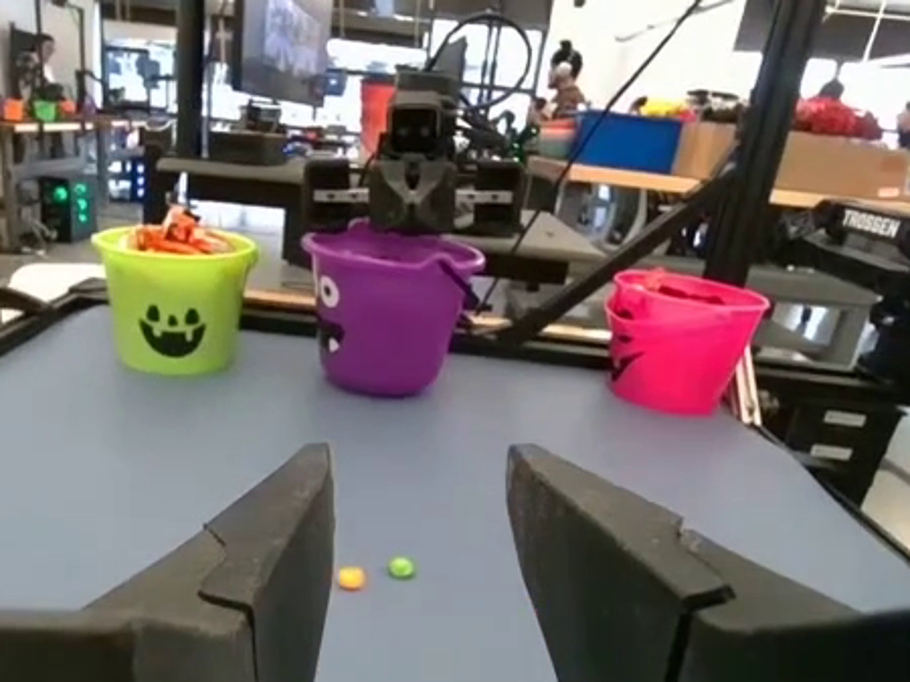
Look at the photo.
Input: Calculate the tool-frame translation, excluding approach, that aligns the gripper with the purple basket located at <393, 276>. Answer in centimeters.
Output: Go 1.5 cm to the right and 5.5 cm down.
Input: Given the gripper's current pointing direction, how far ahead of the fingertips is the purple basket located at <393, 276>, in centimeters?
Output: Around 43.5 cm to go.
